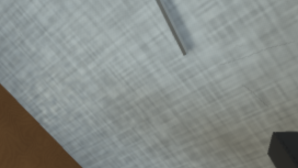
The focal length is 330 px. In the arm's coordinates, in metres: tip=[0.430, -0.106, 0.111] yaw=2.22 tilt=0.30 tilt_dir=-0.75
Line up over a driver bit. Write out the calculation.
Driver bit: at (171, 25)
Where the gripper would land: (179, 18)
Offset right in the picture ≈ -0.005 m
Offset up in the picture ≈ -0.005 m
Picture right, in the arm's axes = (cos(yaw), sin(yaw)) = (cos(2.22), sin(2.22)) = (-0.605, 0.797)
Picture up, in the arm's axes = (-sin(yaw), cos(yaw)) = (-0.797, -0.605)
Move = offset right × picture right + offset up × picture up = -0.005 × (-0.605, 0.797) + (-0.005) × (-0.797, -0.605) = (0.007, -0.001) m
Goal = tip + move = (0.430, -0.106) + (0.007, -0.001) = (0.437, -0.107) m
Length of the move = √(0.007² + (-0.001)²) = 0.007 m
Already lined up (within 0.02 m)? 0.007 < 0.02, so yes
